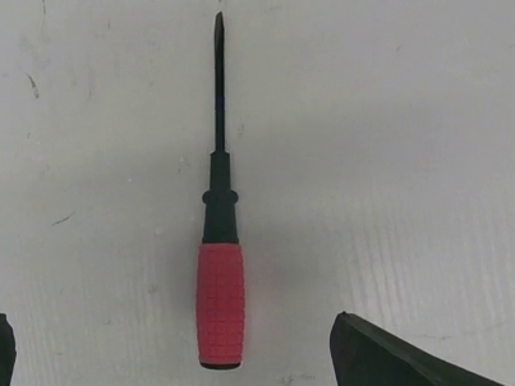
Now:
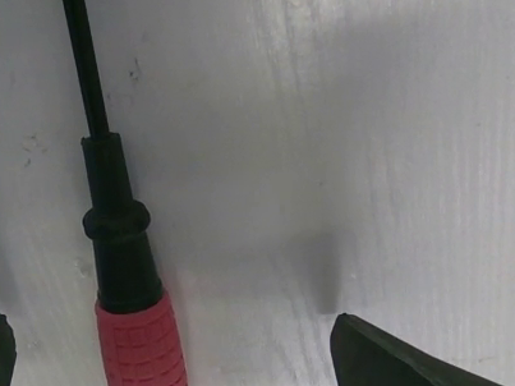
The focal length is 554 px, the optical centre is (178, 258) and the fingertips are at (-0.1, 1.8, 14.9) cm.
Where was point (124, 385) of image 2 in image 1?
[206, 289]
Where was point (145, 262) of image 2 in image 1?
[231, 219]
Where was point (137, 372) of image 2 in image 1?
[215, 282]
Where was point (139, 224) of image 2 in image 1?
[232, 199]
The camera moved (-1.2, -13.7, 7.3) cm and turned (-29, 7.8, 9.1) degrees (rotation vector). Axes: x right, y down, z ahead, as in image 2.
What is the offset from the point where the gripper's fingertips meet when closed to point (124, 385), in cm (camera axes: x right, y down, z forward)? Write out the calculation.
Same point in image 1: (206, 289)
Lens distortion: small
Corrected for the turn = (206, 289) rotated by (29, -7.8, -9.1) degrees = (109, -8)
Disparity in y = -8 − 385 = -393 px
Pixels from centre = -8 − 258 = -266 px
Depth = (focal length × move down − pixels from centre × move ahead) / disparity = (554 × (-13.7) − (-266) × 7.3) / (-393) = (-7589.8 − (-1941.8)) / (-393) = -5648 / (-393) = 14.4 cm
Right of the camera = (x − centre x) × depth / focal length = (124 − 178) × 14.4 / 554 = -1.4 cm
Down from the camera = (y − centre y) × depth / focal length = (385 − 258) × 14.4 / 554 = 3.3 cm
Offset = (right, down, depth) − fingertips = (-1.4, 3.3, 14.4) − (-0.1, 1.8, 14.9) = (-1.3, 1.5, -0.5) cm
Would closing now pinch that exact spot? yes
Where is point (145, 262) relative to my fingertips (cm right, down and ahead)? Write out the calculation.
Same point in image 1: (231, 219)
Lens distortion: small
Corrected for the turn = (231, 219) rotated by (29, -7.8, -9.1) degrees = (123, -104)
Disparity in y = -104 − 262 = -366 px
Pixels from centre = -104 − 258 = -362 px
Depth = (focal length × move down − pixels from centre × move ahead) / disparity = (554 × (-13.7) − (-362) × 7.3) / (-366) = (-7589.8 − (-2642.6)) / (-366) = -4947.2 / (-366) = 13.5 cm
Right of the camera = (x − centre x) × depth / focal length = (145 − 178) × 13.5 / 554 = -0.8 cm
Down from the camera = (y − centre y) × depth / focal length = (262 − 258) × 13.5 / 554 = 0.1 cm
Offset = (right, down, depth) − fingertips = (-0.8, 0.1, 13.5) − (-0.1, 1.8, 14.9) = (-0.7, -1.7, -1.4) cm
Would closing now pinch that exact spot? no
